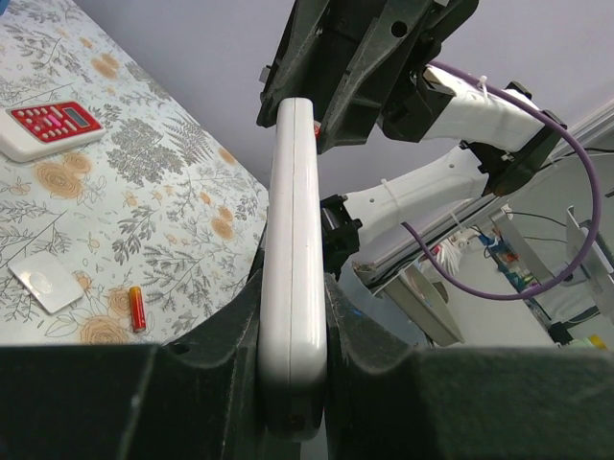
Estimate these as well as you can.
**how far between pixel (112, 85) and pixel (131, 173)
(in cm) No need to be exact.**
roughly 19 cm

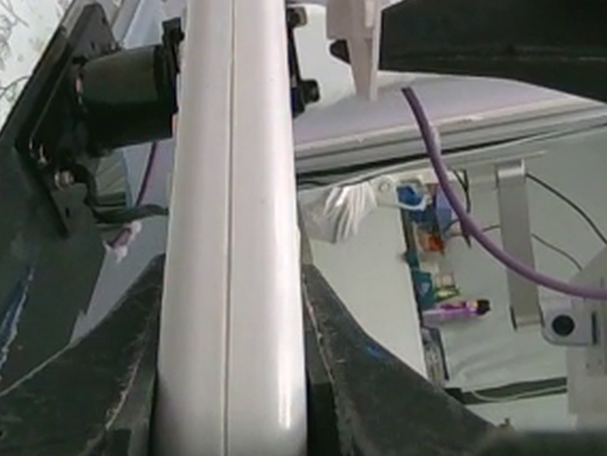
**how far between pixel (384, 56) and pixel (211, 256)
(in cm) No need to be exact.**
roughly 11 cm

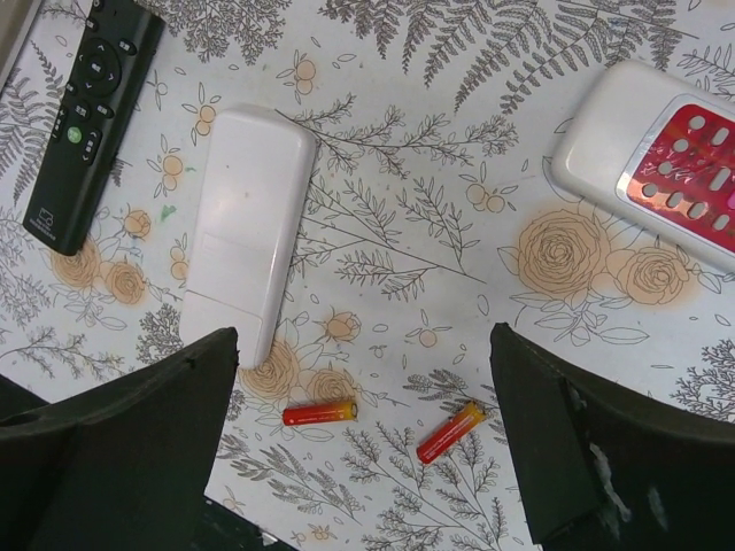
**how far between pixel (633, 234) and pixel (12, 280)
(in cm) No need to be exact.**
roughly 38 cm

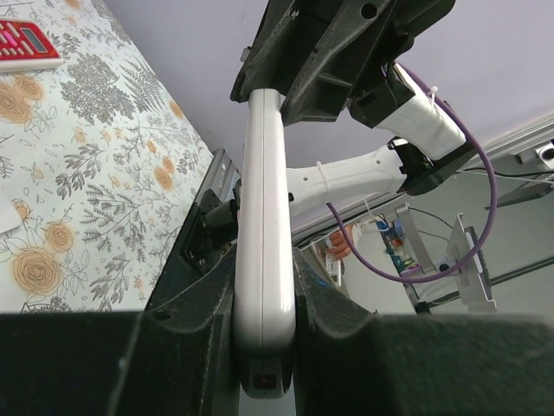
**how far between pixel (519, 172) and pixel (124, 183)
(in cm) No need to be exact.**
roughly 84 cm

